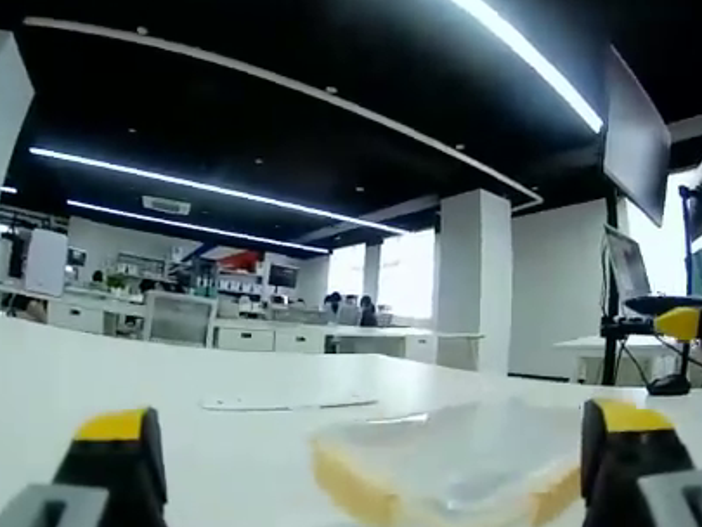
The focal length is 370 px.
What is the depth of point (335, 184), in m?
4.944
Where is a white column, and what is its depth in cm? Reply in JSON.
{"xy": [475, 224], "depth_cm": 460.7}
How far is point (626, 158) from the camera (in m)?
0.737
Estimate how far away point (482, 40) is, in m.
2.376
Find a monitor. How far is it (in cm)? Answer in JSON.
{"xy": [638, 137], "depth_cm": 77.6}
